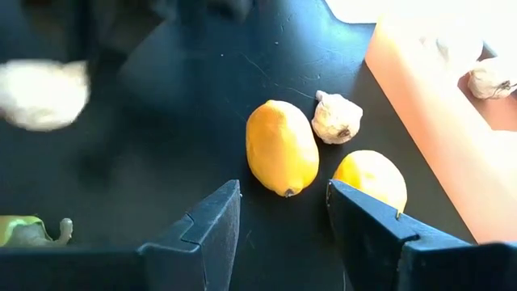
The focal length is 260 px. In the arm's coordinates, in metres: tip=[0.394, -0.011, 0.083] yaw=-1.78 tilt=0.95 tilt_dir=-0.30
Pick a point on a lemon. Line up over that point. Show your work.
Lemon: pixel (282, 147)
Spot straight below the gripper: (261, 243)
Error right in the picture ≈ 0.008 m
Error up in the picture ≈ 0.051 m
Picture right, in the arm's axes = (cos(yaw), sin(yaw)) = (cos(-1.78), sin(-1.78)) = (-0.208, -0.978)
Picture up, in the arm's axes = (-sin(yaw), cos(yaw)) = (0.978, -0.208)
Move = error right × picture right + error up × picture up = 0.008 × (-0.208, -0.978) + 0.051 × (0.978, -0.208) = (0.048, -0.018) m
New position = tip + move = (0.394, -0.011) + (0.048, -0.018) = (0.442, -0.029) m
Length of the move = √(0.048² + (-0.018)²) = 0.051 m
Lined up before the move (within 0.02 m)? 0.051 ≥ 0.02, so no
